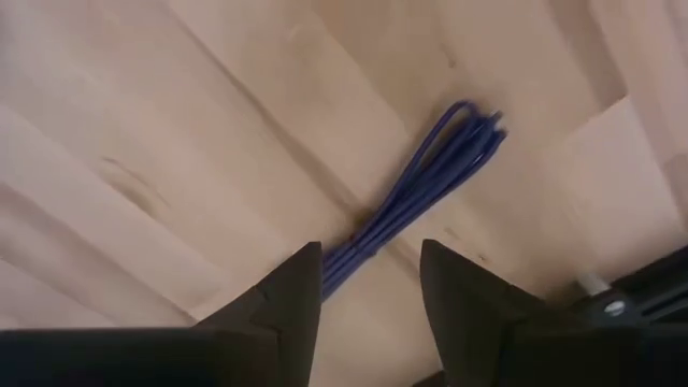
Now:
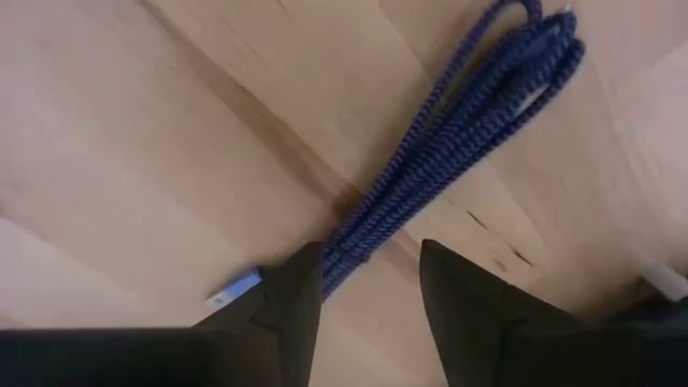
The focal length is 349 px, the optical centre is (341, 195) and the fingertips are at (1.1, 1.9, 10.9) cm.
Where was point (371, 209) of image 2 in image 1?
[378, 221]
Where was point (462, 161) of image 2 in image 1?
[435, 193]
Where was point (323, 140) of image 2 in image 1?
[346, 175]
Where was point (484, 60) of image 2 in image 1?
[449, 136]
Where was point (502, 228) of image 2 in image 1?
[468, 238]
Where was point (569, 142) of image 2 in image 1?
[512, 183]
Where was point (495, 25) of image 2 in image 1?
[454, 115]
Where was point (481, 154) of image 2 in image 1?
[448, 190]
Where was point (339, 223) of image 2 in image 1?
[355, 228]
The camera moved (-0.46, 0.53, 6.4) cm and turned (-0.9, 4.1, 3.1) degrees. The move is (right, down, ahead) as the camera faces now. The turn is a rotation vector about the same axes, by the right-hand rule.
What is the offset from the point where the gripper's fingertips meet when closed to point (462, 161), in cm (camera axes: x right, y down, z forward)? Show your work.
Same point in image 1: (435, 193)
Lens distortion: small
Without the rotation = (435, 193) rotated by (0.9, -4.1, -3.1) degrees = (408, 183)
Disparity in x = 408 - 462 = -54 px
Pixels from centre = 408 - 341 = 67 px
Depth = (focal length * move right - pixels from centre * move ahead) / disparity = (349 * (-0.46) - 67 * 6.4) / (-54) = (-160.54 - 428.8) / (-54) = -589.34 / (-54) = 10.9 cm
Right of the camera = (x - centre x) * depth / focal length = (462 - 341) * 10.9 / 349 = 3.8 cm
Down from the camera = (y - centre y) * depth / focal length = (161 - 195) * 10.9 / 349 = -1.1 cm
From the fingertips = (right, down, depth) - fingertips = (3.8, -1.1, 10.9) - (1.1, 1.9, 10.9) = (2.7, -3.0, 0.0) cm
Between the fingers? no
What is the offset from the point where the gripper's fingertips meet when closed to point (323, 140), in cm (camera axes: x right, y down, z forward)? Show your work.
Same point in image 1: (346, 175)
Lens distortion: small
Without the rotation = (346, 175) rotated by (0.9, -4.1, -3.1) degrees = (320, 170)
Disparity in y = 170 - 140 = 30 px
Pixels from centre = 170 - 195 = -25 px
Depth = (focal length * move down - pixels from centre * move ahead) / disparity = (349 * 0.53 - (-25) * 6.4) / 30 = (184.97 - (-160)) / 30 = 344.97 / 30 = 11.5 cm
Right of the camera = (x - centre x) * depth / focal length = (323 - 341) * 11.5 / 349 = -0.6 cm
Down from the camera = (y - centre y) * depth / focal length = (140 - 195) * 11.5 / 349 = -1.8 cm
From the fingertips = (right, down, depth) - fingertips = (-0.6, -1.8, 11.5) - (1.1, 1.9, 10.9) = (-1.7, -3.7, 0.6) cm
Between the fingers? no
